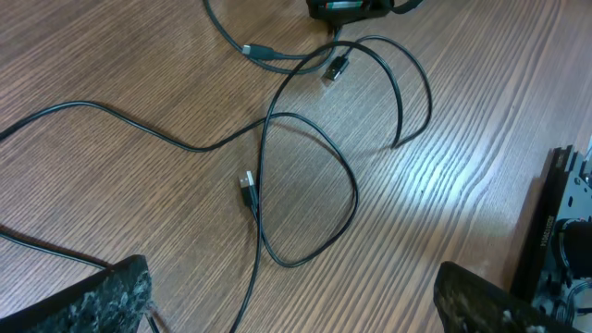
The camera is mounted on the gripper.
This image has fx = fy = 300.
How big is the gap between the gripper tips and the small plug @ [339, 63]? Use cm.
26.8 centimeters

